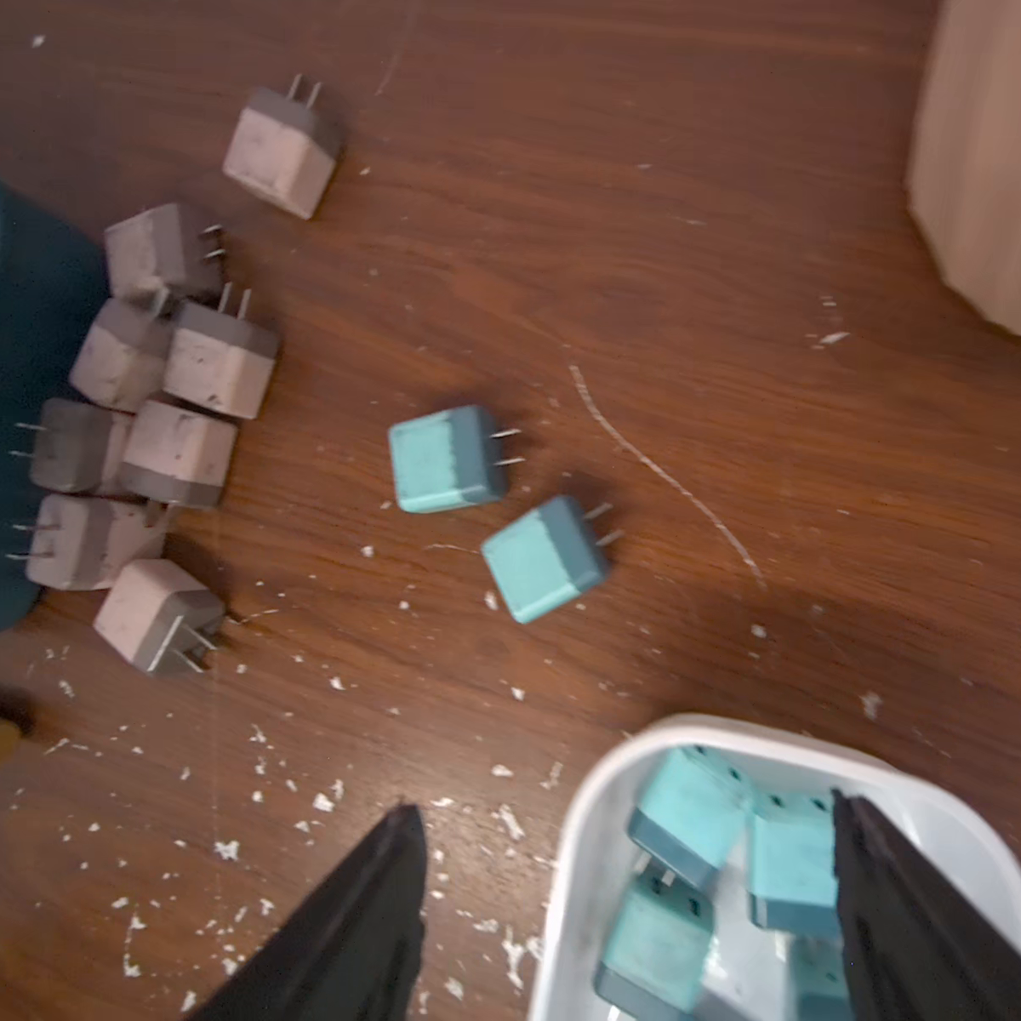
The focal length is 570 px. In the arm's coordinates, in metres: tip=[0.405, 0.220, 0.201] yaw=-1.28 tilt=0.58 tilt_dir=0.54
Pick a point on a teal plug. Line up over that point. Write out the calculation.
Teal plug: pixel (445, 448)
Going straight down, the gripper lands at: (660, 670)
Offset right in the image: about -0.095 m
Offset up in the image: about 0.094 m
Image right, in the arm's axes = (cos(yaw), sin(yaw)) = (cos(-1.28), sin(-1.28)) = (0.287, -0.958)
Image up, in the arm's axes = (-sin(yaw), cos(yaw)) = (0.958, 0.287)
Move = offset right * image right + offset up * image up = -0.095 * (0.287, -0.958) + 0.094 * (0.958, 0.287) = (0.063, 0.118) m
Goal = tip + move = (0.405, 0.220) + (0.063, 0.118) = (0.468, 0.338) m
Distance to move = sqrt(0.063^2 + 0.118^2) = 0.134 m
Lined up to begin with (within 0.02 m)? 0.134 >= 0.02, so no
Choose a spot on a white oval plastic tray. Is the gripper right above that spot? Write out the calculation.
White oval plastic tray: pixel (746, 966)
Going straight down, the gripper lands at: (660, 670)
Offset right in the image: about 0.037 m
Offset up in the image: about -0.122 m
Image right, in the arm's axes = (cos(yaw), sin(yaw)) = (cos(-1.28), sin(-1.28)) = (0.287, -0.958)
Image up, in the arm's axes = (-sin(yaw), cos(yaw)) = (0.958, 0.287)
Move = offset right * image right + offset up * image up = 0.037 * (0.287, -0.958) + (-0.122) * (0.958, 0.287) = (-0.106, -0.070) m
Goal = tip + move = (0.405, 0.220) + (-0.106, -0.070) = (0.299, 0.150) m
Distance to move = sqrt((-0.106)^2 + (-0.070)^2) = 0.127 m
Lined up (within 0.02 m)? 0.127 >= 0.02, so no
